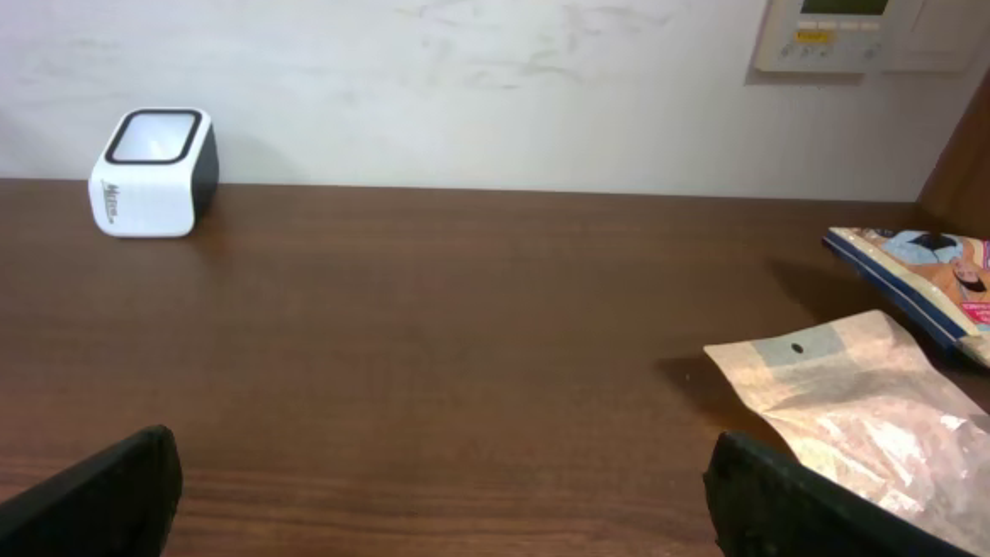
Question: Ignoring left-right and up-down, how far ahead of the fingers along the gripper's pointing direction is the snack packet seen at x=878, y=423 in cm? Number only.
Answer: 17.4

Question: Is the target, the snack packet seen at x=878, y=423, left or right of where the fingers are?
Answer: right

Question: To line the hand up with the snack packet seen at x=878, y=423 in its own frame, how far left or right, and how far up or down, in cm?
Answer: 24.9 right, 14.7 down

